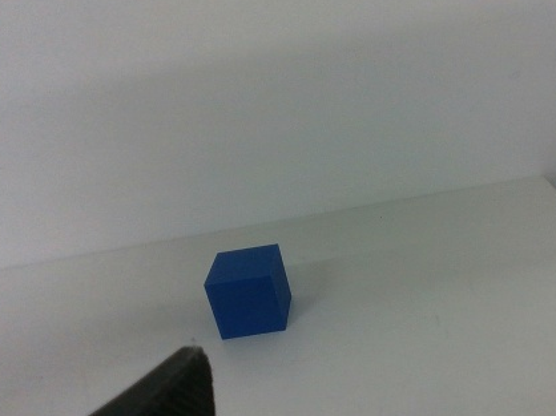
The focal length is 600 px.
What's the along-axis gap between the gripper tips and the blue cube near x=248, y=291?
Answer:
Approx. 302 mm.
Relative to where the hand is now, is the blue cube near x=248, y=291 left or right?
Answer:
Left, I think.
